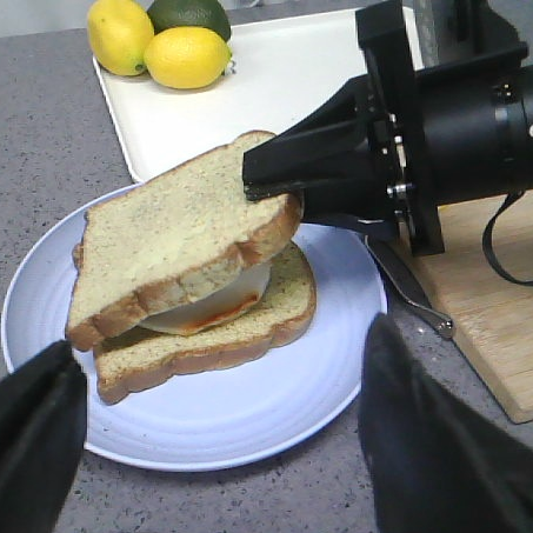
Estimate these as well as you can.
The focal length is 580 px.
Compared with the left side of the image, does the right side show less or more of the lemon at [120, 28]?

less

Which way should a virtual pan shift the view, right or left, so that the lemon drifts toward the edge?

right

